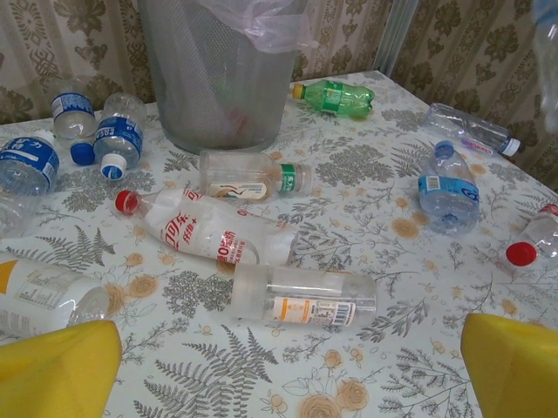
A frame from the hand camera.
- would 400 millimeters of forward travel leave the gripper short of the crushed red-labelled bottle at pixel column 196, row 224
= No
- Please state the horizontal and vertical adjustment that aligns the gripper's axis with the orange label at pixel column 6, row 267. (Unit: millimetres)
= 253 to the left and 109 down
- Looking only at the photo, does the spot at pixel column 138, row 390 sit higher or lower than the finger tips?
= Lower
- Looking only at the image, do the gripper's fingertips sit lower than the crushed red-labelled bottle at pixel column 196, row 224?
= Yes
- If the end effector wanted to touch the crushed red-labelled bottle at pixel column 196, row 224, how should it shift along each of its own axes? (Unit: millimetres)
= 104 to the left, 119 down and 284 forward
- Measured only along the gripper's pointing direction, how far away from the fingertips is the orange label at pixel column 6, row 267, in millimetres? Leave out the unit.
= 182
